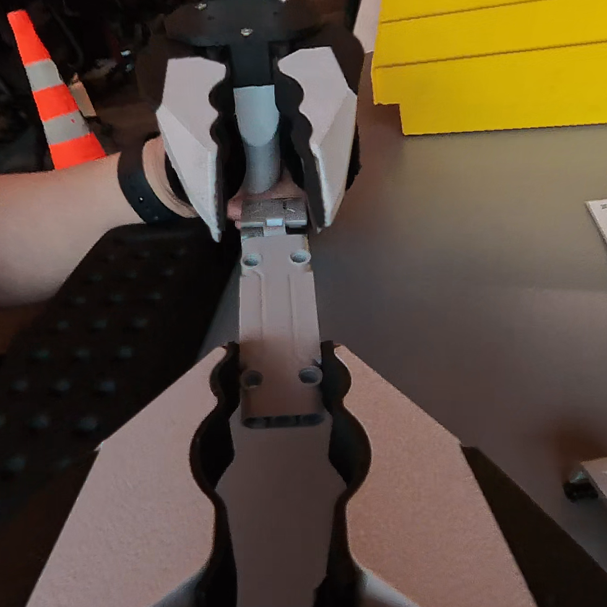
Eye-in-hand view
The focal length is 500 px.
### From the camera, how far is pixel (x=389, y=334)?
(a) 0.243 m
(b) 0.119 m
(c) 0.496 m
a

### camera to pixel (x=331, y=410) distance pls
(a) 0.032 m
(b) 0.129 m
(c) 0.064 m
b

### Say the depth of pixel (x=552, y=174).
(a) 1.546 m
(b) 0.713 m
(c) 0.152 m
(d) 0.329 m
d

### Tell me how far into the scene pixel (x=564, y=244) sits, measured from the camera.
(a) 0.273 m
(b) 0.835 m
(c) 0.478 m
a

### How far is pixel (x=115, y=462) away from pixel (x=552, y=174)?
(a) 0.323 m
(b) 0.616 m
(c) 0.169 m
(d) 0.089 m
a

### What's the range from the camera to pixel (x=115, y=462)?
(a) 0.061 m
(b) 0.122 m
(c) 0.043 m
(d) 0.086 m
d

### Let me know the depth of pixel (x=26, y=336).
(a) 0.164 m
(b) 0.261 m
b

